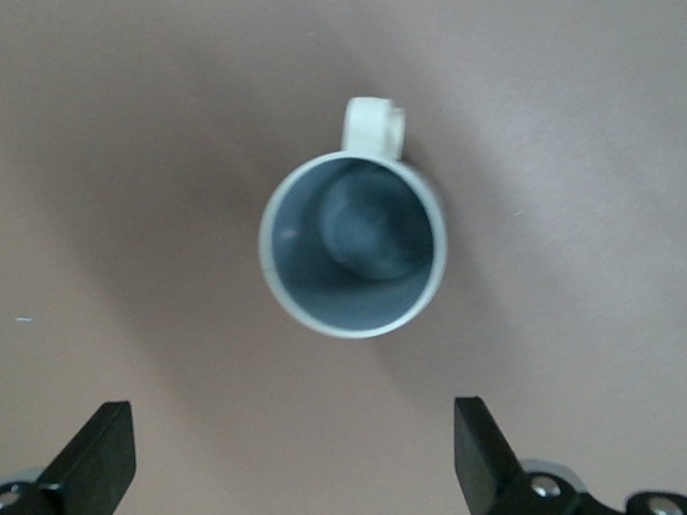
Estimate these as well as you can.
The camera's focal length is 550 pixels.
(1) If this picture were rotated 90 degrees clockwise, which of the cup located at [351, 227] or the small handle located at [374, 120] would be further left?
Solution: the cup
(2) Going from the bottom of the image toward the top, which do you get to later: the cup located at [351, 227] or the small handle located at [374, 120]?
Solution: the small handle
